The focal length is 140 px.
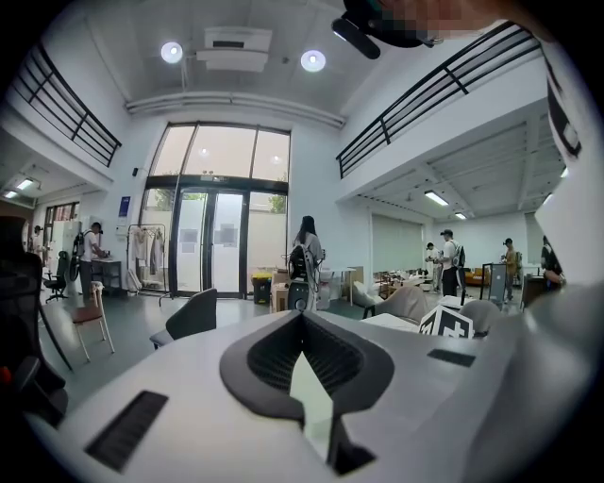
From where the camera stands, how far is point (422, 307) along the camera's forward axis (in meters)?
0.86

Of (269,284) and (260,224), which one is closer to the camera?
(269,284)

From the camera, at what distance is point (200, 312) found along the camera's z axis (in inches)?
29.64

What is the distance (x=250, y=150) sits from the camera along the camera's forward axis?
3.16 m

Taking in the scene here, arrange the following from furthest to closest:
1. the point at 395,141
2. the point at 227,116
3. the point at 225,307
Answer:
the point at 227,116
the point at 225,307
the point at 395,141

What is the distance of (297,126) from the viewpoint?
335.2cm

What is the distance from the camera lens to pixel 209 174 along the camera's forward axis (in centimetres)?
278.2

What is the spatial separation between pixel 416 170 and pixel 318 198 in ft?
7.13

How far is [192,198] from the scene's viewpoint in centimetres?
268.3

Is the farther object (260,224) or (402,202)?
(402,202)

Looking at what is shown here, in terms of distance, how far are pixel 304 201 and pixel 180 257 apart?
10.004 feet

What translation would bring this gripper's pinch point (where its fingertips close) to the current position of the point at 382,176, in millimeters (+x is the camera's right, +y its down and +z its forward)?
(1455, -1220, 2112)

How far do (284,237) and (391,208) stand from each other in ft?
11.82

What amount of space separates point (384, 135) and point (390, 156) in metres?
0.75

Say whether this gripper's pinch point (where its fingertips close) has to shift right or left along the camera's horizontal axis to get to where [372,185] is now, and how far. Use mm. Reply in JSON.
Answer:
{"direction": "right", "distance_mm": 1435}

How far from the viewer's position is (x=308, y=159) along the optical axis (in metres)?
3.36

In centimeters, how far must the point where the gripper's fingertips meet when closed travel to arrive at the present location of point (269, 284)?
284.4

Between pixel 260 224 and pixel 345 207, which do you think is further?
pixel 345 207

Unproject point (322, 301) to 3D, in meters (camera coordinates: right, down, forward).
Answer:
(0.409, 1.130, 2.582)

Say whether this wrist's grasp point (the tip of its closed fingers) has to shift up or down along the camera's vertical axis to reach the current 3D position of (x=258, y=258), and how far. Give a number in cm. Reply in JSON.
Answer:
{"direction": "down", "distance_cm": 32.6}

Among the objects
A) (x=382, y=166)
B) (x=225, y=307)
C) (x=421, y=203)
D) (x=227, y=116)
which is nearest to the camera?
(x=382, y=166)

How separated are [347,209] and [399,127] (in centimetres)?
220.5

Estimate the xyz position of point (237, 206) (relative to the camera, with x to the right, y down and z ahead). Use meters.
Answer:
(-1.425, -0.811, 3.016)

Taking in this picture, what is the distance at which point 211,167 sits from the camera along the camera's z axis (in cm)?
284.8

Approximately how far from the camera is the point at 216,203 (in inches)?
112.53

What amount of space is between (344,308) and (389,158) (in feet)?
9.28

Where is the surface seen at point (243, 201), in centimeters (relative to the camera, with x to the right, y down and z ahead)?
(-129.0, -92.8, 306.5)
